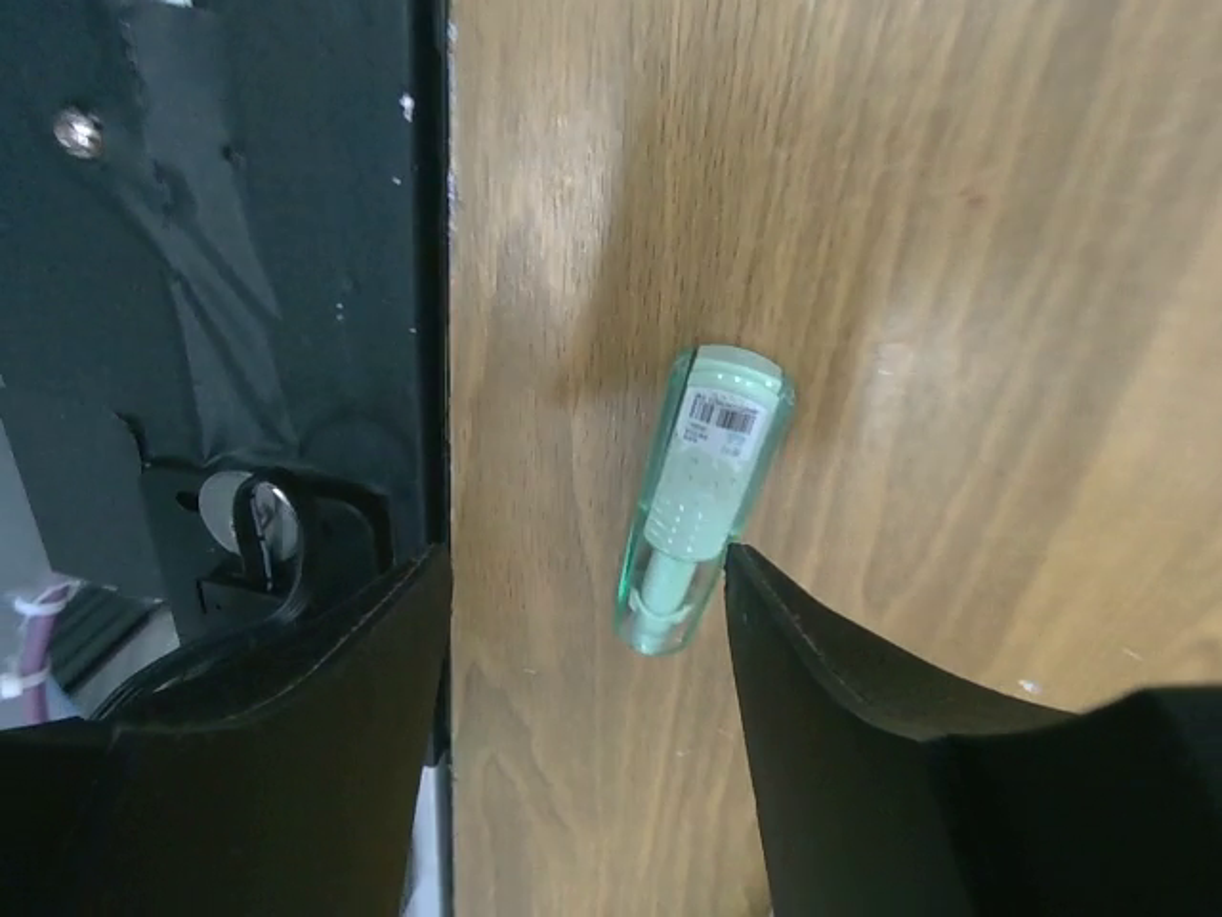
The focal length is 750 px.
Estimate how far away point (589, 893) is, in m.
0.275
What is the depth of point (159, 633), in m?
0.255
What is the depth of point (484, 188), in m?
0.157
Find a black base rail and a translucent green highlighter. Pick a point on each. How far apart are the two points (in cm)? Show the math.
Black base rail: pixel (268, 287), depth ≈ 17.6 cm
Translucent green highlighter: pixel (697, 499), depth ≈ 16.7 cm
Gap in the image plane ≈ 11.2 cm
Depth gap = 17.6 − 16.7 = 0.9 cm
Straight-line distance = √(gap in the image plane² + depth gap²) = √(11.2² + 0.9²) = 11.2 cm
